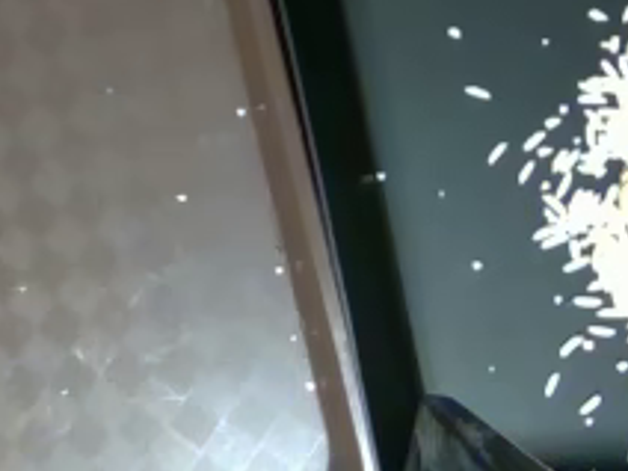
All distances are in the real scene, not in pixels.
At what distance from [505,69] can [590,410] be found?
3.51 inches

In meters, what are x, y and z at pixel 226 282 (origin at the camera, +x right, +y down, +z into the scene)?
(-0.026, 0.014, 0.281)

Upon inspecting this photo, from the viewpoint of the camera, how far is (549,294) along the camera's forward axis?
0.268 m

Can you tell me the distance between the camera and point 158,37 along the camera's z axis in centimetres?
27.0

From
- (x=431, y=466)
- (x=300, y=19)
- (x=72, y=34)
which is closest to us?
(x=431, y=466)

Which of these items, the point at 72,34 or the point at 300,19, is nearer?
the point at 300,19

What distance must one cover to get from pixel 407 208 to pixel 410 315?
0.029 meters

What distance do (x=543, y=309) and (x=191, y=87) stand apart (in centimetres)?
10.9

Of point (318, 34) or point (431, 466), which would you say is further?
point (318, 34)

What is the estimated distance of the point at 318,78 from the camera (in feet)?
0.835

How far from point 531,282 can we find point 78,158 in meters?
0.129

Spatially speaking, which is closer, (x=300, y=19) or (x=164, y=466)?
(x=300, y=19)

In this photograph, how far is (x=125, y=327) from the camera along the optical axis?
28.8 centimetres

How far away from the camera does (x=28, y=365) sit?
29.6cm

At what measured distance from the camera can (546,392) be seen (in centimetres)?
27.2

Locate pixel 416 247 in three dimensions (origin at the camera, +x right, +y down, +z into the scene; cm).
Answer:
(2.5, 0.3, 27.1)

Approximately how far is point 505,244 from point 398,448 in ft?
0.198

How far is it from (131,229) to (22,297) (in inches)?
1.71

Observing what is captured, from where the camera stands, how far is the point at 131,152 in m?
0.278

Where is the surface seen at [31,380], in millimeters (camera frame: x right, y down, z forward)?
(-88, 46, 297)

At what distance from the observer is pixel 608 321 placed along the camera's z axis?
0.266m

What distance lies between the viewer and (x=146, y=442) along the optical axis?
0.294 meters

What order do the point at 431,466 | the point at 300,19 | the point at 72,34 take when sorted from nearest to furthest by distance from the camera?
the point at 431,466
the point at 300,19
the point at 72,34
